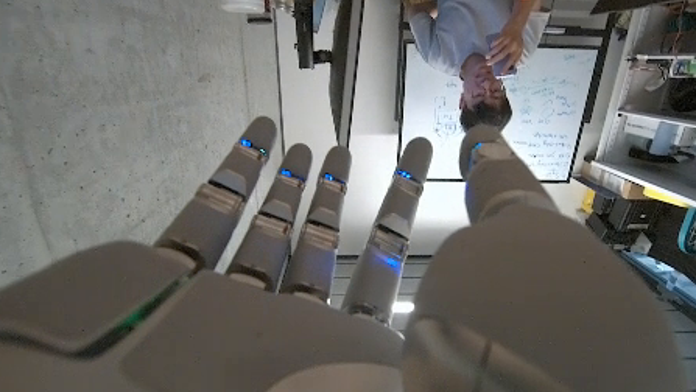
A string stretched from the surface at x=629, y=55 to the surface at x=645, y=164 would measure 0.6 m.
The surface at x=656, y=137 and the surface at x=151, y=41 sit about 2.5 m from each other.
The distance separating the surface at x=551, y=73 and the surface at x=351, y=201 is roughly 1.5 m.
